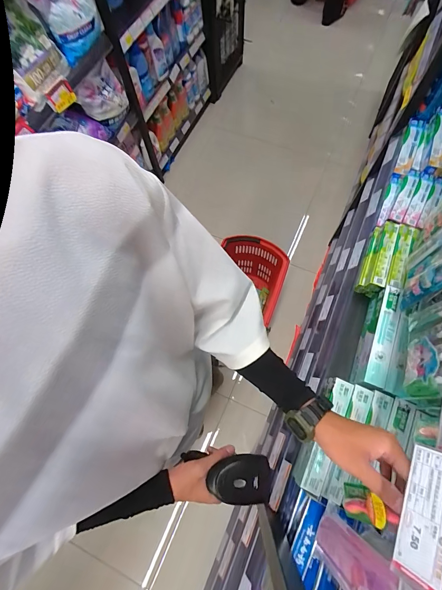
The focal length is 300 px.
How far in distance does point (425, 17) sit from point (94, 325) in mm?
1881

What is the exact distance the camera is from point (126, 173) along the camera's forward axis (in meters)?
0.252

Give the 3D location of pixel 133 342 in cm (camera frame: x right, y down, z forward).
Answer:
(-8.5, 4.7, 29.4)

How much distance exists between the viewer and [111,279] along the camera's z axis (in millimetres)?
266

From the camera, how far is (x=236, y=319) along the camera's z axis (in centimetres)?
43.9

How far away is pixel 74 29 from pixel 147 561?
2.006 m

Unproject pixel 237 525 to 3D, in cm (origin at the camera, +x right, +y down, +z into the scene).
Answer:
(5.3, 75.4, 98.9)

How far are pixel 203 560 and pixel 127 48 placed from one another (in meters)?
2.173

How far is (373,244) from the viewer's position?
788 mm

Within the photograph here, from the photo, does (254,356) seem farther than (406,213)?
No

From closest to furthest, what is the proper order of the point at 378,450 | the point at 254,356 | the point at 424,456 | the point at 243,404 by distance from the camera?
1. the point at 424,456
2. the point at 378,450
3. the point at 254,356
4. the point at 243,404

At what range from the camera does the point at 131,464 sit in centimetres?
38.3

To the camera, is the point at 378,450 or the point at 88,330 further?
the point at 378,450

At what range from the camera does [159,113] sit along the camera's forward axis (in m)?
1.649

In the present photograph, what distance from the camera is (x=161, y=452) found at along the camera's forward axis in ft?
1.532

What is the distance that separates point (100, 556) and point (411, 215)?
1.706m

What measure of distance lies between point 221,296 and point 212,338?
0.072 metres

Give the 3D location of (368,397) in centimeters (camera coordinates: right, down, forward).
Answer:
(30.4, 21.1, 61.5)

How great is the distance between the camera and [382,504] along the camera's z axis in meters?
0.340

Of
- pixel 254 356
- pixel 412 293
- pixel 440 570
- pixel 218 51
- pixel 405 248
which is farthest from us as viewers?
pixel 218 51

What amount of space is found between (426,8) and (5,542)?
79.32 inches

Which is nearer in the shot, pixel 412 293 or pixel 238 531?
pixel 412 293

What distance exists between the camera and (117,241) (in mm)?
263
